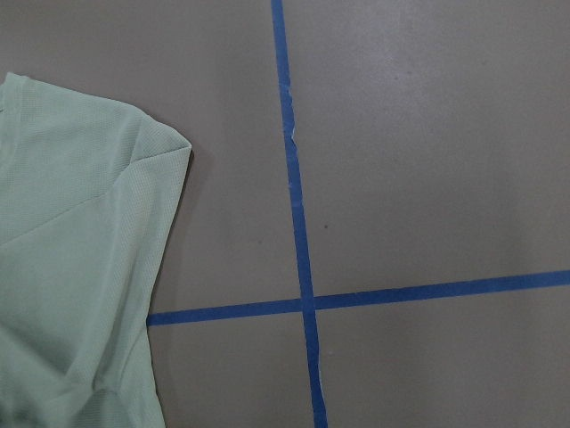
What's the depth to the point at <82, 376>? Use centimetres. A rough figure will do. 34
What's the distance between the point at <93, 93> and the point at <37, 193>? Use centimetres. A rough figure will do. 11
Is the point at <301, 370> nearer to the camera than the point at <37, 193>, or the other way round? point at <301, 370>
